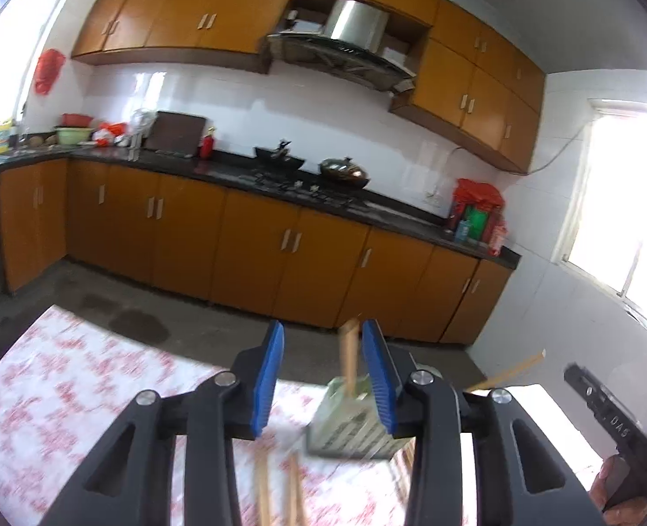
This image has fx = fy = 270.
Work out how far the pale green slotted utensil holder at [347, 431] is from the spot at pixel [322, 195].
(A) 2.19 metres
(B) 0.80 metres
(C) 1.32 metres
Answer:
C
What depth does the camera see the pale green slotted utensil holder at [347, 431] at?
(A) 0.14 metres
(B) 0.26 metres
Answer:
B
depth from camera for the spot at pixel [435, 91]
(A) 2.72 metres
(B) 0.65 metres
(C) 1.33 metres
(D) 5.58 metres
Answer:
C
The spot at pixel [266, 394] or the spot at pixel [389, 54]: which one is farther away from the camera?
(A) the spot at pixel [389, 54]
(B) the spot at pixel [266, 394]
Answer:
A
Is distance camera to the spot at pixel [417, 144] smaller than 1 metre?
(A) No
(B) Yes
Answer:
A
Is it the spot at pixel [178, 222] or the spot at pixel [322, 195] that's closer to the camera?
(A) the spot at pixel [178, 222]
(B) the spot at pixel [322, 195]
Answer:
A
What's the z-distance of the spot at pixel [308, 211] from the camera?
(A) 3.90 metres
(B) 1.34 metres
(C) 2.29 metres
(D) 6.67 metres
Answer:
B
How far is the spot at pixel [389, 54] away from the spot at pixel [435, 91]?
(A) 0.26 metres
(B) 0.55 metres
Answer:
B
